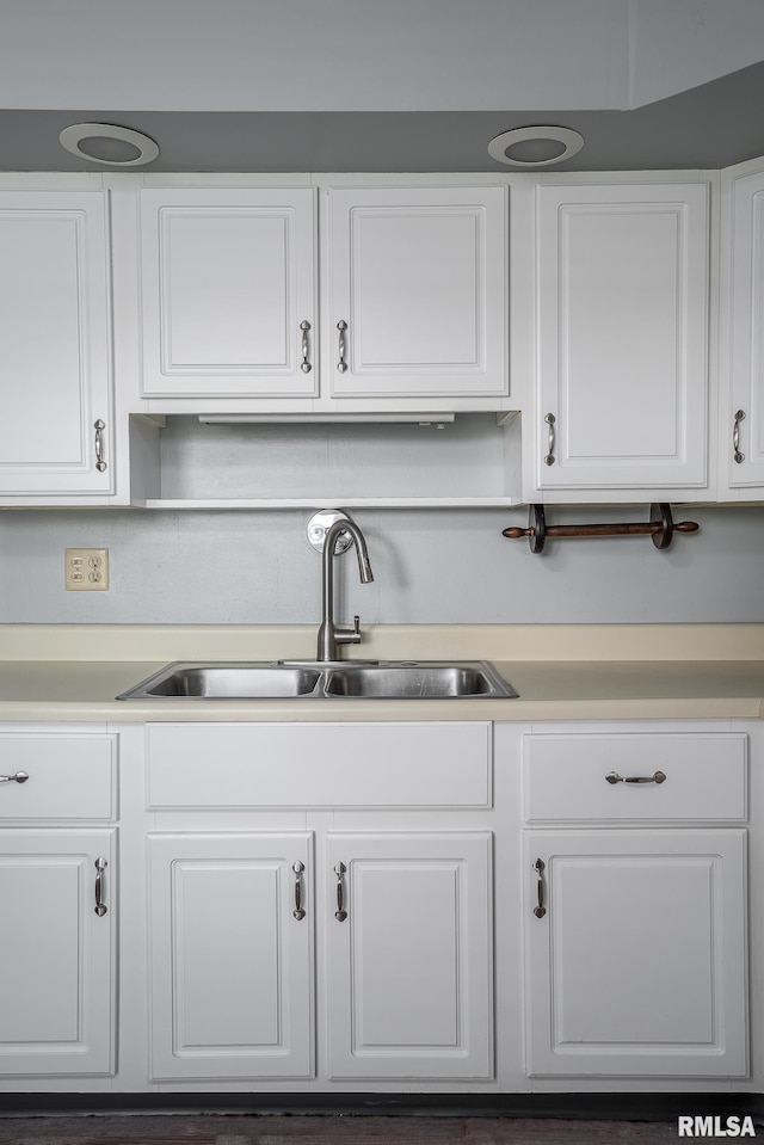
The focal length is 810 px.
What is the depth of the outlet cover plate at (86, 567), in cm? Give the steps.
Endpoints: (64, 570), (109, 570)
True span ≈ 12.5 cm
Apparent span = 109 - 64 = 45 px
Distance = focal length * true span / apparent span = 810 * 12.5 / 45 = 225.0 cm
